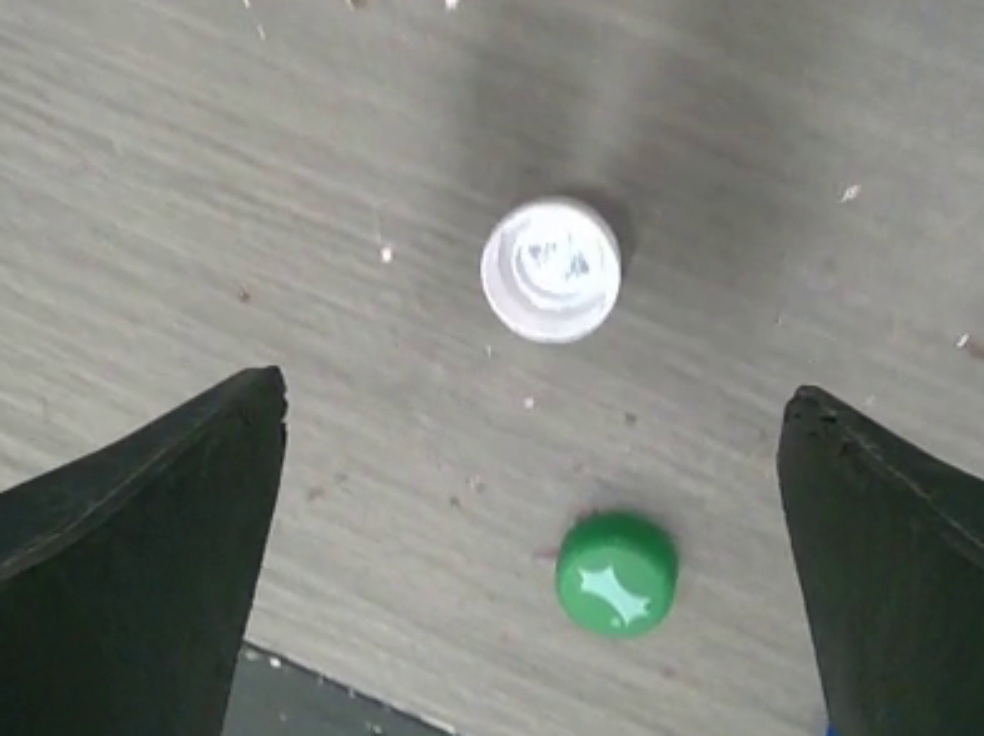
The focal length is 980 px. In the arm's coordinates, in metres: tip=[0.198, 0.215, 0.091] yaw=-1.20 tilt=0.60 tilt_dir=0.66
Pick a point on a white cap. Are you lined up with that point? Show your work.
White cap: pixel (549, 264)
Going straight down, the gripper lands at: (591, 273)
Offset right in the picture ≈ -0.009 m
Offset up in the picture ≈ 0.000 m
Picture right, in the arm's axes = (cos(yaw), sin(yaw)) = (cos(-1.20), sin(-1.20)) = (0.362, -0.932)
Picture up, in the arm's axes = (-sin(yaw), cos(yaw)) = (0.932, 0.362)
Move = offset right × picture right + offset up × picture up = -0.009 × (0.362, -0.932) + 0.000 × (0.932, 0.362) = (-0.003, 0.008) m
Target = tip + move = (0.198, 0.215) + (-0.003, 0.008) = (0.195, 0.223) m
Length of the move = √((-0.003)² + 0.008²) = 0.009 m
Lined up (within 0.02 m)? 0.009 < 0.02, so yes
